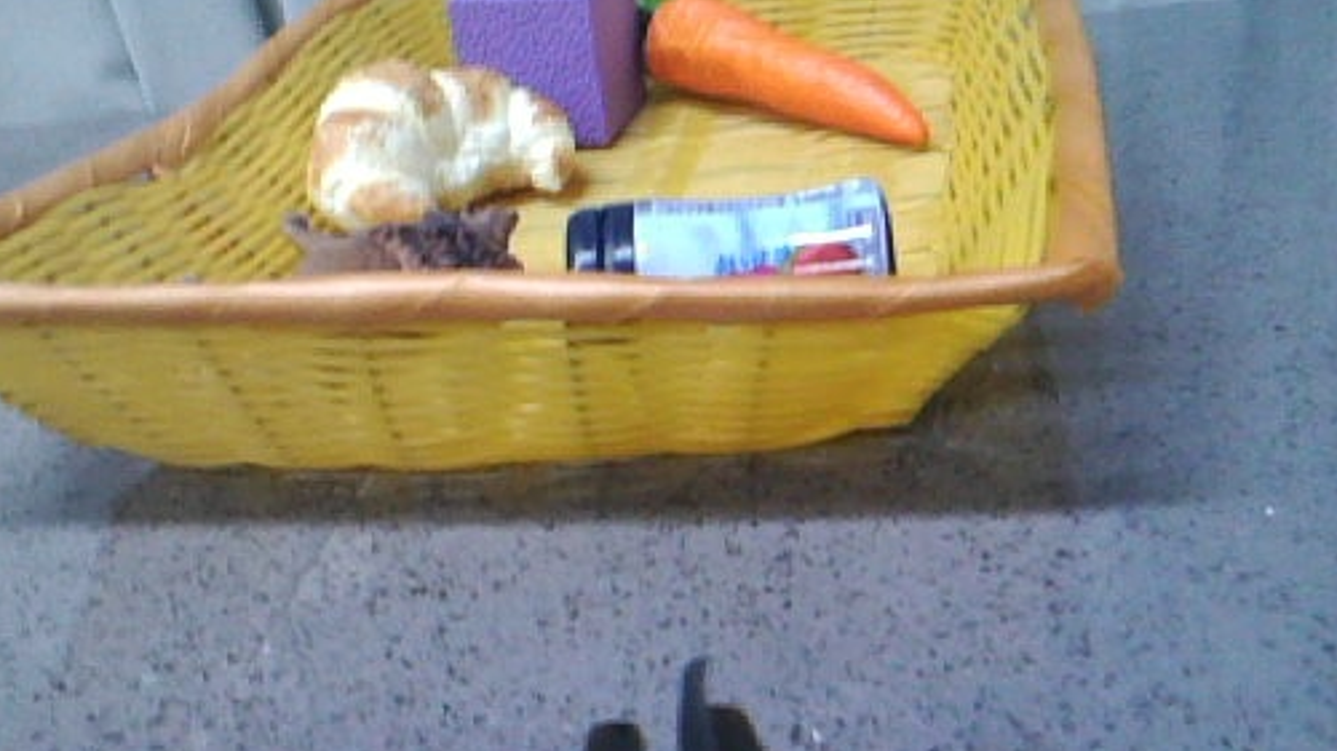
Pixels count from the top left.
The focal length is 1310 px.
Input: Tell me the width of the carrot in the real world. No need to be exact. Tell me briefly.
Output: 29 mm
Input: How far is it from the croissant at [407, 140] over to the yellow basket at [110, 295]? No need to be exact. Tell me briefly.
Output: Around 196 mm.
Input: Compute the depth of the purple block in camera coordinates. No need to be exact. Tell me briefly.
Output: 509 mm or so.
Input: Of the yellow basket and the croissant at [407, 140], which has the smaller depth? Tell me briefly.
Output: Closer: the yellow basket
